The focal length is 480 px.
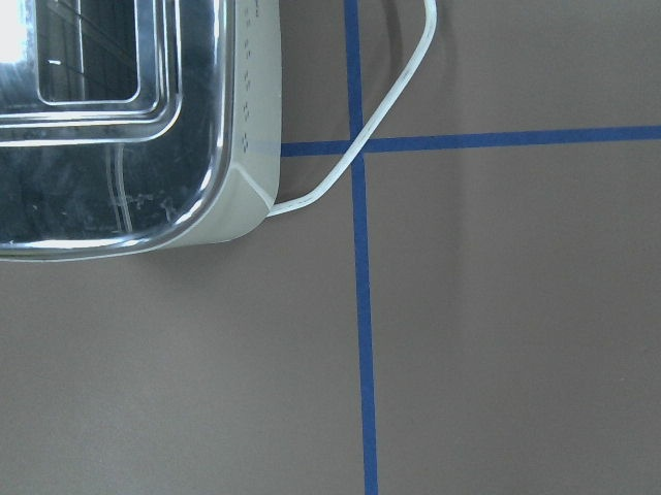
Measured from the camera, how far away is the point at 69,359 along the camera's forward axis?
1.188ft

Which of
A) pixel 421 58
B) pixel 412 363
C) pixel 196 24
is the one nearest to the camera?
pixel 196 24

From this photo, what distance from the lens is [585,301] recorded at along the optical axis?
35.4 centimetres

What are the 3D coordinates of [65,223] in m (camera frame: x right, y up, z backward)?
(-0.097, 0.010, -0.175)

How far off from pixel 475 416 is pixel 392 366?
7.3 centimetres

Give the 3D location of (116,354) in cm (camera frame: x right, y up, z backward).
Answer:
(-16.2, -7.9, -36.1)

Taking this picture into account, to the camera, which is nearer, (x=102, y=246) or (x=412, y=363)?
(x=102, y=246)

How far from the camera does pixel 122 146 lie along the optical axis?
17.2cm

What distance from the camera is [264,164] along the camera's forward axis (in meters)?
0.27

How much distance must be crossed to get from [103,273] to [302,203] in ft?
0.52

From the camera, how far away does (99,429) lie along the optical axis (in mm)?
365

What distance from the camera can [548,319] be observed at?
0.35 metres

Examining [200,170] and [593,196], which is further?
[593,196]

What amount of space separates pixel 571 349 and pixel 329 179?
0.718 feet

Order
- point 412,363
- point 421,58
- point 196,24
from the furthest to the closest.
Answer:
point 412,363 → point 421,58 → point 196,24

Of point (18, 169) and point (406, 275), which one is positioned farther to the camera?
point (406, 275)

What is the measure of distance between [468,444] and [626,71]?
0.977 ft

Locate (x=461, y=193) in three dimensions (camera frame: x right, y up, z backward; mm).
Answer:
(96, 41, -351)

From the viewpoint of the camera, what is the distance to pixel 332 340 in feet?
1.18

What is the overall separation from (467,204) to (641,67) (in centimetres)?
15.9

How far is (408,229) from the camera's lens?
0.35 meters

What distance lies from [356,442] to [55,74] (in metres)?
0.31

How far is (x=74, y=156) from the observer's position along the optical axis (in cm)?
17.2
